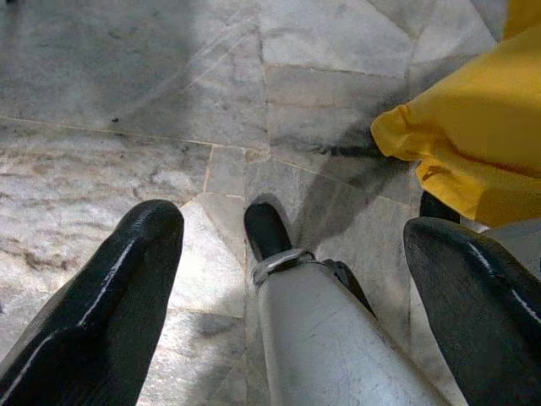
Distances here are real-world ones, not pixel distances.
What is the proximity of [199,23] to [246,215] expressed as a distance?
375 millimetres

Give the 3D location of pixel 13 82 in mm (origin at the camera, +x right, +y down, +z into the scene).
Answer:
(-483, -221, 636)

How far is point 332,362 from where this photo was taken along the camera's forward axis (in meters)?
0.136

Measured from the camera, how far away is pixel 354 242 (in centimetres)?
65.1

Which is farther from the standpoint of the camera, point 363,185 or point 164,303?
point 363,185

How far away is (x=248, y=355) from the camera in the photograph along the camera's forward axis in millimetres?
640

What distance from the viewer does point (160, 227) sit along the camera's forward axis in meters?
0.083

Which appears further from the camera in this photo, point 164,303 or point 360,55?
point 360,55

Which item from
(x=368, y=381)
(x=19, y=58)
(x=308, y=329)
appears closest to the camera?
(x=368, y=381)

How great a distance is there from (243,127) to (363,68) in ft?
0.857

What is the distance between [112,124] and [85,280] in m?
0.655

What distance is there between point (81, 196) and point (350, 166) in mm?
505

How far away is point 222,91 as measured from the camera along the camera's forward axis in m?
0.649

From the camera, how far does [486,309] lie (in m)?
0.068

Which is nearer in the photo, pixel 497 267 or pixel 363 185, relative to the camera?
pixel 497 267

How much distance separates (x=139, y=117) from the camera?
2.105ft

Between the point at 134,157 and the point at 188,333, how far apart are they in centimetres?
34.2

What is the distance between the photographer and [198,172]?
2.112ft

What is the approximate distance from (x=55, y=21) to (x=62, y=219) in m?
0.370

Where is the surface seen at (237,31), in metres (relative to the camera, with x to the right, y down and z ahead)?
(-0.069, -0.324, 0.654)

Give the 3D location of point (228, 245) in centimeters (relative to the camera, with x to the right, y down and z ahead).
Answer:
(-8.5, 8.2, 64.3)

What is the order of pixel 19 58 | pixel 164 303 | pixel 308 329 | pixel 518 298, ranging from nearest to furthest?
pixel 518 298, pixel 164 303, pixel 308 329, pixel 19 58

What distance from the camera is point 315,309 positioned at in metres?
0.178
